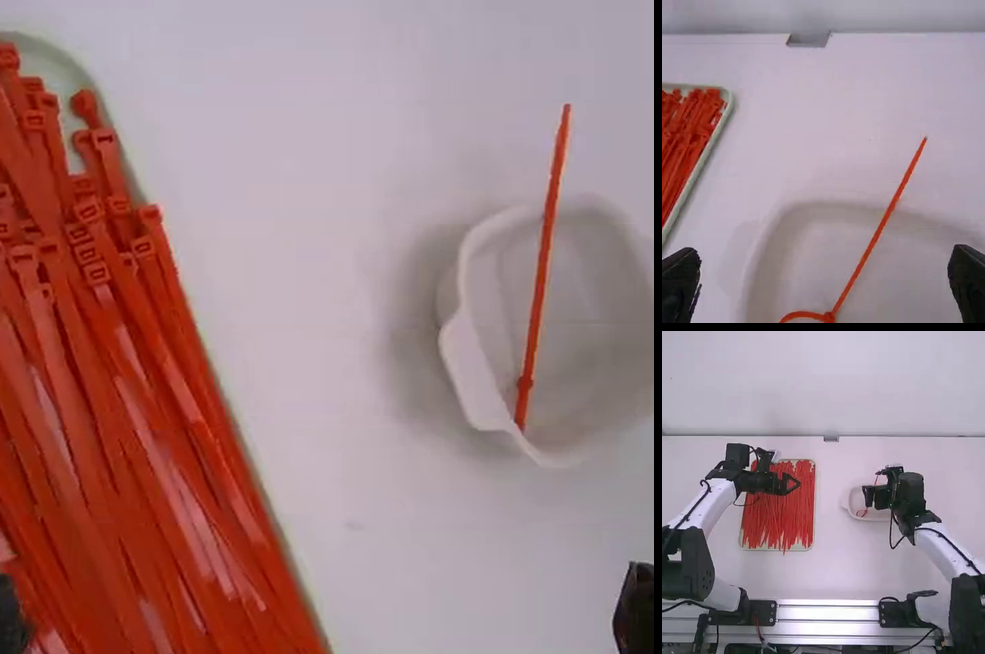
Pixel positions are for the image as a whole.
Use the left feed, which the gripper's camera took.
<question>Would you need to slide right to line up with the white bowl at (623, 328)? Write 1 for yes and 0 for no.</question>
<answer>1</answer>
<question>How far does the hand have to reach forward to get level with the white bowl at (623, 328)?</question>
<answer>~32.4 centimeters</answer>
